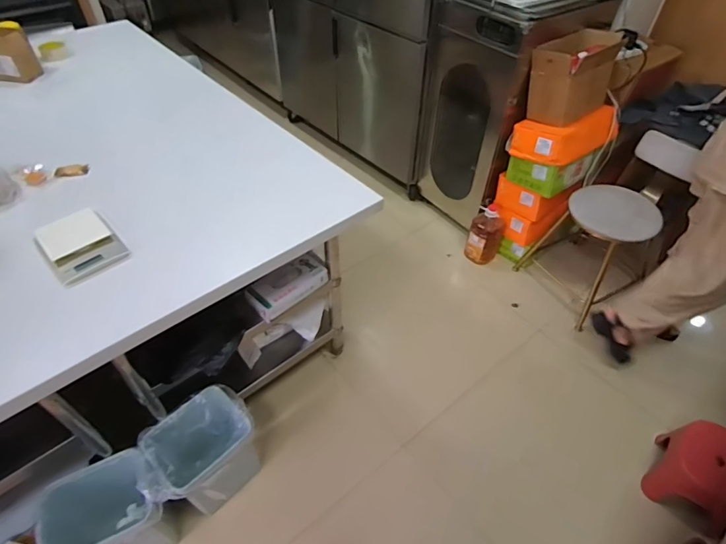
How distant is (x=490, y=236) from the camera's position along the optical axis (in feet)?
7.08

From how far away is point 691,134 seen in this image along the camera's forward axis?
1.86 m

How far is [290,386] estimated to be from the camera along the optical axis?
71.64 inches

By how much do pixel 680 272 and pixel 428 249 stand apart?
130.7 cm

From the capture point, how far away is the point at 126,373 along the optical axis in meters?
1.15

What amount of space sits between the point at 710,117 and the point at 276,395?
2146 mm

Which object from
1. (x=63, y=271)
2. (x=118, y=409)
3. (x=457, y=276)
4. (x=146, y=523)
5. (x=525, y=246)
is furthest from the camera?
(x=457, y=276)

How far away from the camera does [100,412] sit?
64.46 inches

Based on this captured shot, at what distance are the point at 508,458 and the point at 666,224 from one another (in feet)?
4.12

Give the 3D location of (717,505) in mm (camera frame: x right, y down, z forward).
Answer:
(1087, 715, 1344)

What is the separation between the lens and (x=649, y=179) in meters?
1.94

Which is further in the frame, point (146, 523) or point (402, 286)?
point (402, 286)

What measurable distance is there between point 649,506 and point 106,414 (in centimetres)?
193.1

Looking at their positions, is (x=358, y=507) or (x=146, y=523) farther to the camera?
(x=358, y=507)

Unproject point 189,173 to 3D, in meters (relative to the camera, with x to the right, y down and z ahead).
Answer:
(-0.515, -0.291, 1.304)

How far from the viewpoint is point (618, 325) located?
1.68 metres

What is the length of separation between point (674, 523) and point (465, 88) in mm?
2008

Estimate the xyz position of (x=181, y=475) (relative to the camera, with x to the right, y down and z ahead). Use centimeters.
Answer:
(-57.3, 64.2, 138.3)

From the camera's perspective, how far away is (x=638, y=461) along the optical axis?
154.3 cm

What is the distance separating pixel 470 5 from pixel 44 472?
7.361 feet

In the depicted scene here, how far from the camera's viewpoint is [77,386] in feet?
5.01

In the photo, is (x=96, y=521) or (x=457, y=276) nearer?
(x=96, y=521)

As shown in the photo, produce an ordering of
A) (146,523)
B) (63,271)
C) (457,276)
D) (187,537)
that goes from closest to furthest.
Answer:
1. (63,271)
2. (146,523)
3. (187,537)
4. (457,276)
